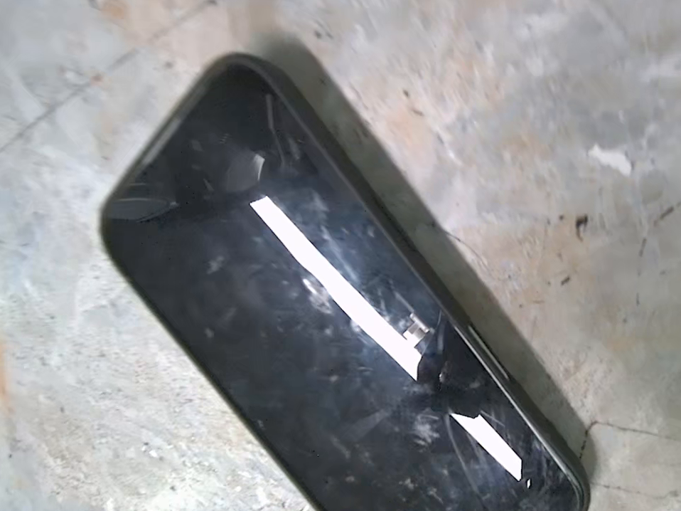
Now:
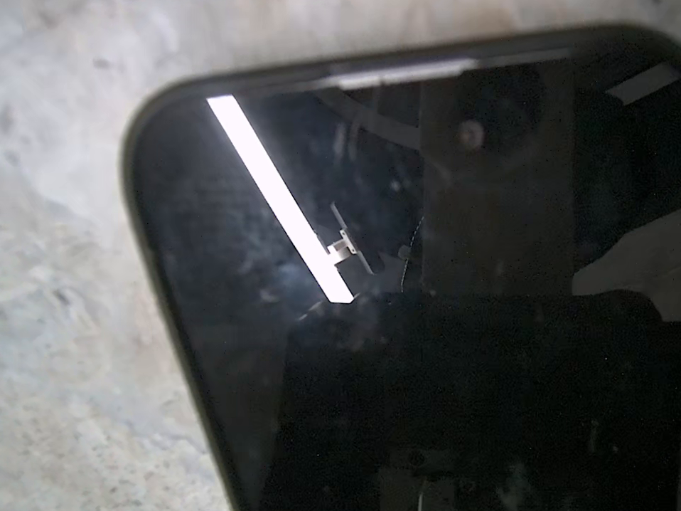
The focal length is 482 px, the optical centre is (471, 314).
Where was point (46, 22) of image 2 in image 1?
[105, 160]
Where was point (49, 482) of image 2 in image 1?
[149, 397]
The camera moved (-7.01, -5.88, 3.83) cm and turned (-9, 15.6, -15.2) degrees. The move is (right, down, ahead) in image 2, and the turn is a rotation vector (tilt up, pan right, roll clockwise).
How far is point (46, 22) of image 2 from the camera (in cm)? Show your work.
Match in image 1: (105, 160)
Lens distortion: small, but non-square pixels can throw off triangulation
Depth by eye ~ 6.1 cm
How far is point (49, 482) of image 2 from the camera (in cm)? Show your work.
Match in image 1: (149, 397)
Lens distortion: small, but non-square pixels can throw off triangulation
Depth by eye ~ 8.6 cm
